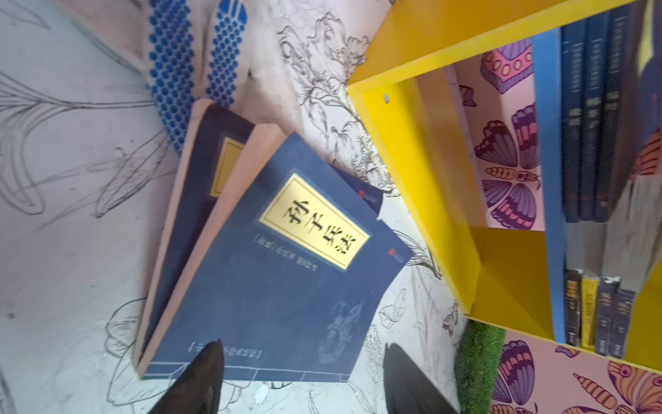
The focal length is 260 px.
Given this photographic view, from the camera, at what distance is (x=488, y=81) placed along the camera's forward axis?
0.51 metres

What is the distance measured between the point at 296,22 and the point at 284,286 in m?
0.18

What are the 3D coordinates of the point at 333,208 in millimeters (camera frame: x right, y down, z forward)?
(0, 1, 163)

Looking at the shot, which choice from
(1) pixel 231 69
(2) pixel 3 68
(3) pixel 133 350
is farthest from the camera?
(1) pixel 231 69

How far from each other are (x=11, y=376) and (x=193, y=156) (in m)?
0.11

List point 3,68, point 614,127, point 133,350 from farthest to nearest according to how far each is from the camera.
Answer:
point 614,127, point 133,350, point 3,68

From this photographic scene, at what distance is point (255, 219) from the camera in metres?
0.13

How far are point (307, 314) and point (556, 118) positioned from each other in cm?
21.8

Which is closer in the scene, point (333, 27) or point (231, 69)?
point (231, 69)

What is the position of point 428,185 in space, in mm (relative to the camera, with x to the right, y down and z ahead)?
(131, -28, 377)

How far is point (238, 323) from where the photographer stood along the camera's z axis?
14.5 centimetres

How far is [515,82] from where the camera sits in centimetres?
49.8

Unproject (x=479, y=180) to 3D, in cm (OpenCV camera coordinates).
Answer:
(33.4, -5.6, 64.1)

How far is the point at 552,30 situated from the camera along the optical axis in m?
0.17

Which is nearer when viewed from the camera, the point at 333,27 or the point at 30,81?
the point at 30,81

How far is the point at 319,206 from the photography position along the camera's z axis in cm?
15.6

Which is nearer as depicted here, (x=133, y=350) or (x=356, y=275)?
(x=133, y=350)

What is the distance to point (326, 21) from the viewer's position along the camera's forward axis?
0.757 ft

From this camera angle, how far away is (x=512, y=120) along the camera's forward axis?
1.788ft

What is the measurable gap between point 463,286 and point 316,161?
47.2 cm

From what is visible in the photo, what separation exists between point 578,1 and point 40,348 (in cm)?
29.9

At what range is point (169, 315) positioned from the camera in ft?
0.38

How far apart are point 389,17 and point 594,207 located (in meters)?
0.26
